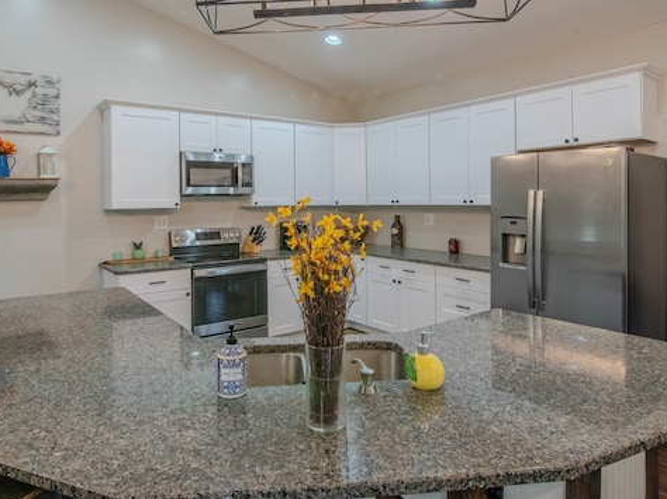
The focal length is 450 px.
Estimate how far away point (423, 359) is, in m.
1.347
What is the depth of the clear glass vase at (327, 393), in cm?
110.6
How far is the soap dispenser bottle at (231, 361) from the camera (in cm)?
127.7
